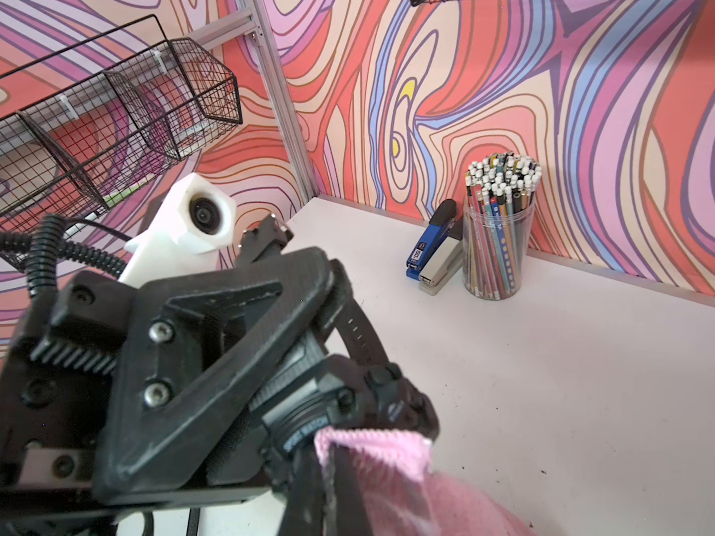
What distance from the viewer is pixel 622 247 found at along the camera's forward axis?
1.733 feet

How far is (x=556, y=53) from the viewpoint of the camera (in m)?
0.43

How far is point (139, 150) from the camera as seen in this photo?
20.88 inches

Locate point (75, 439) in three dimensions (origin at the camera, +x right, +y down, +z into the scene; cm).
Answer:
(-9.5, 5.4, 10.4)

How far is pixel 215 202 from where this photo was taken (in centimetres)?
18.3

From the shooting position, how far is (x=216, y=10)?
1.936ft

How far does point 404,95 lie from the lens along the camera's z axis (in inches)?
22.86

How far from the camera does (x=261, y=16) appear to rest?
0.64 m

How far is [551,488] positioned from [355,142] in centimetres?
61.3

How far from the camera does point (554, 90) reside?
458 mm

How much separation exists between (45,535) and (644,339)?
0.59 m

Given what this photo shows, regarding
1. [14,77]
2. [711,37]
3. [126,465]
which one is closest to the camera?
[126,465]

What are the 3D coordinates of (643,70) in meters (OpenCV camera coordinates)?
(0.317, -0.206, 0.400)

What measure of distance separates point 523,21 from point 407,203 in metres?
0.35

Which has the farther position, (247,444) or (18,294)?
(18,294)

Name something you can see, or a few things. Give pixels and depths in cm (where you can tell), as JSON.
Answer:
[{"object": "pink cloth", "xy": [386, 453], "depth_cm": 8.7}, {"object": "black watch", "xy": [336, 405], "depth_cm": 9.7}, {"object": "dial", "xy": [309, 435]}]

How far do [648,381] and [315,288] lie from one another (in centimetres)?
48.7

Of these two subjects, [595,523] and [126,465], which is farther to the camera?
[595,523]
